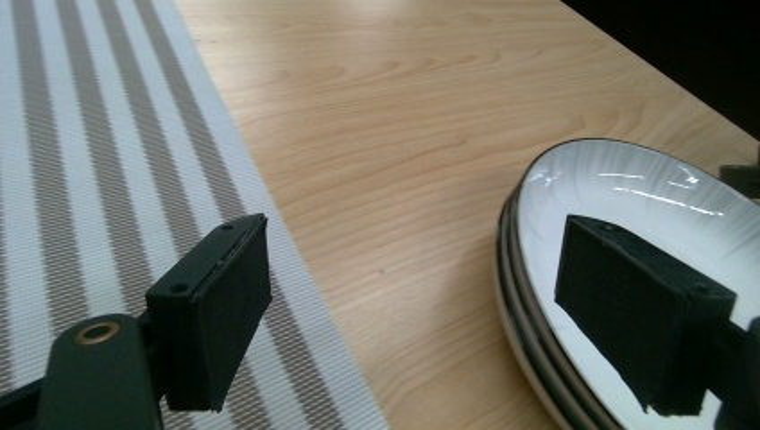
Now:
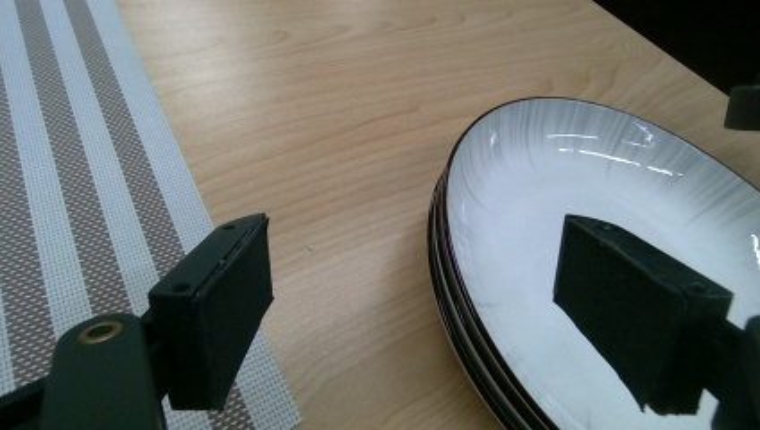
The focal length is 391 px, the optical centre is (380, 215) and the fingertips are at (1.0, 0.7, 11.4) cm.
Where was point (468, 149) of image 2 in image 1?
[529, 184]
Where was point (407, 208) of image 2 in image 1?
[464, 236]
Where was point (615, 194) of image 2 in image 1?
[654, 228]
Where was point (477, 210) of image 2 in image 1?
[534, 240]
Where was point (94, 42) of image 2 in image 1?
[176, 75]
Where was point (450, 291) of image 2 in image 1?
[523, 307]
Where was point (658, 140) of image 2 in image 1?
[695, 180]
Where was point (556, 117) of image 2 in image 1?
[601, 157]
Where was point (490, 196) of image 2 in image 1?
[544, 226]
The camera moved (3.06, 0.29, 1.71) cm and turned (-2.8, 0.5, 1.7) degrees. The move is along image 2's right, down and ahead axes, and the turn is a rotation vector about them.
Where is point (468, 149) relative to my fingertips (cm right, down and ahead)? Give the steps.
Match in image 1: (529, 184)
Lens distortion: small
With the camera's turn undone = (529, 184) rotated by (2.8, -0.5, -1.7) degrees = (525, 160)
Parallax in x = 525 - 468 = 57 px
Pixels from centre = 525 - 380 = 145 px
Depth = (focal length * move right - pixels from centre * move ahead) / parallax = (391 * 3.06 - 145 * 1.71) / 57 = (1196.46 - 247.95) / 57 = 948.51 / 57 = 16.6 cm
Right of the camera = (x - centre x) * depth / focal length = (468 - 380) * 16.6 / 391 = 3.7 cm
Down from the camera = (y - centre y) * depth / focal length = (149 - 215) * 16.6 / 391 = -2.8 cm
From the fingertips = (right, down, depth) - fingertips = (3.7, -2.8, 16.6) - (1.0, 0.7, 11.4) = (2.7, -3.5, 5.2) cm
Between the fingers? no
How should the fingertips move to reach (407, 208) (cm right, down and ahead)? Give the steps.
Match in image 1: (464, 236)
Lens distortion: small
With the camera's turn undone = (464, 236) rotated by (2.8, -0.5, -1.7) degrees = (461, 214)
Parallax in x = 461 - 407 = 54 px
Pixels from centre = 461 - 380 = 81 px
Depth = (focal length * move right - pixels from centre * move ahead) / parallax = (391 * 3.06 - 81 * 1.71) / 54 = (1196.46 - 138.51) / 54 = 1057.95 / 54 = 19.6 cm
Right of the camera = (x - centre x) * depth / focal length = (407 - 380) * 19.6 / 391 = 1.4 cm
Down from the camera = (y - centre y) * depth / focal length = (208 - 215) * 19.6 / 391 = -0.4 cm
From the fingertips = (right, down, depth) - fingertips = (1.4, -0.4, 19.6) - (1.0, 0.7, 11.4) = (0.4, -1.1, 8.2) cm
Between the fingers? no
